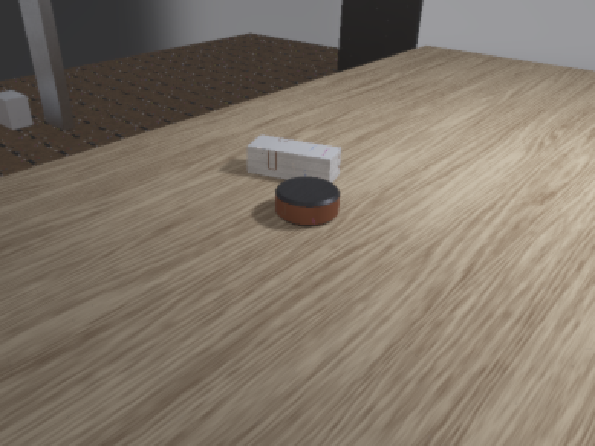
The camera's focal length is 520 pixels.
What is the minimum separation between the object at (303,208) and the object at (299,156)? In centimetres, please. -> Approx. 4.1 cm.
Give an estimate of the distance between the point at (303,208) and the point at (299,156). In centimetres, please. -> Approx. 13.7 cm.
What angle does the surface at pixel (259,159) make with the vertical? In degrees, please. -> Approx. 0 deg.
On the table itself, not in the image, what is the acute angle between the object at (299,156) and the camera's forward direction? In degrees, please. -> Approx. 70 deg.
